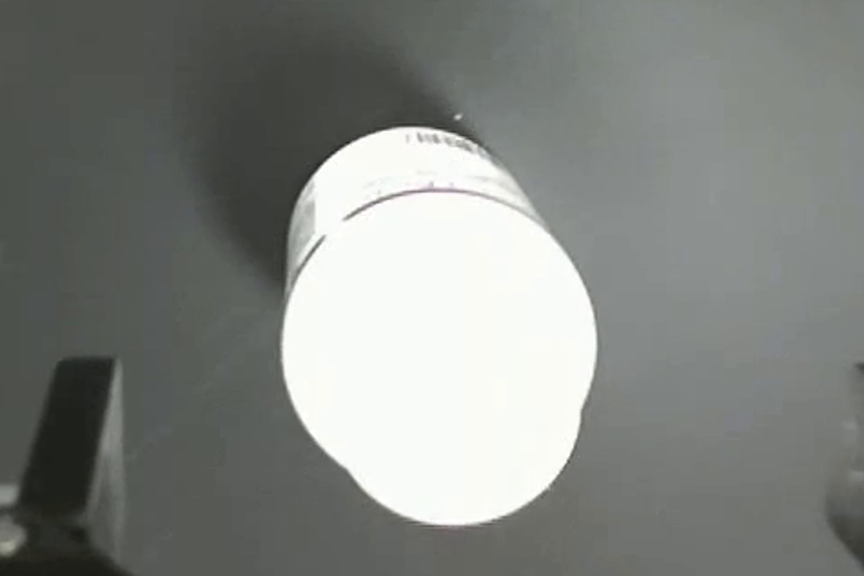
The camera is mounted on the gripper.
Let's figure out how wide the white cap is. Round it. Tell me briefly. Answer: 5 cm wide.
What's the z-distance of the white cap from the camera? Round it. Tell me briefly. Answer: Estimated at 21 cm.
